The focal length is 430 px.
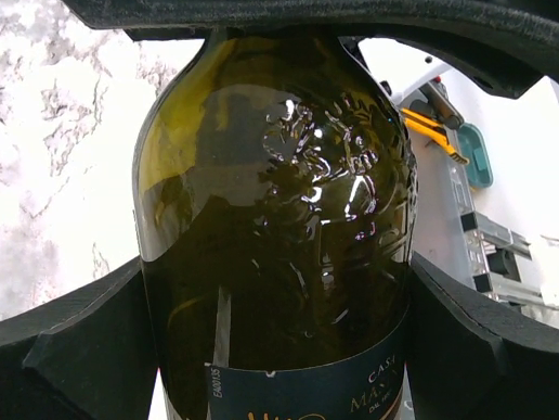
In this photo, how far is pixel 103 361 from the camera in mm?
45

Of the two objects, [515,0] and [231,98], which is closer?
[515,0]

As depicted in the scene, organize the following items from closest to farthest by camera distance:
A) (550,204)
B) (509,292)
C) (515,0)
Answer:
(515,0)
(509,292)
(550,204)

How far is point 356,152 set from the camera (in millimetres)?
93

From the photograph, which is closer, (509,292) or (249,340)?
(249,340)

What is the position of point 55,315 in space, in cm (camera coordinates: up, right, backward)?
(-2.3, -4.8, -9.4)

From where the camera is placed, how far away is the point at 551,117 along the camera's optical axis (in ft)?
6.74

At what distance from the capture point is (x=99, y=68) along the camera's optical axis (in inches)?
13.36

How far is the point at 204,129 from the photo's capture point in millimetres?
94

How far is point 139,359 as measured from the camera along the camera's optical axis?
55mm

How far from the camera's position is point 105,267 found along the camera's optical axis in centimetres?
29.4

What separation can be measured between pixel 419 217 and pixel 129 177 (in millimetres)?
446

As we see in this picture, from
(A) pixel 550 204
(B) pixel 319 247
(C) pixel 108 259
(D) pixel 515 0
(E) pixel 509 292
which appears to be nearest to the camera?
(D) pixel 515 0

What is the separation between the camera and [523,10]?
0.07 m

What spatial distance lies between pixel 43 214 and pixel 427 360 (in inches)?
11.48

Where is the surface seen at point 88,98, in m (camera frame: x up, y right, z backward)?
(0.084, -0.144, -0.326)

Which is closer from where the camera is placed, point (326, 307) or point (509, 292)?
point (326, 307)

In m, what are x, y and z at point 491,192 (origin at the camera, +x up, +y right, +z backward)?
(0.092, 1.124, -2.184)

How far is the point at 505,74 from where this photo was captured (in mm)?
118

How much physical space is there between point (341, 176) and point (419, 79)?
256 mm

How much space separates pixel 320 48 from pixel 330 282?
0.05 metres

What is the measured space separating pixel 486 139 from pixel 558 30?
248.1cm

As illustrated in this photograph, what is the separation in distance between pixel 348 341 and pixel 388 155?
1.87 inches
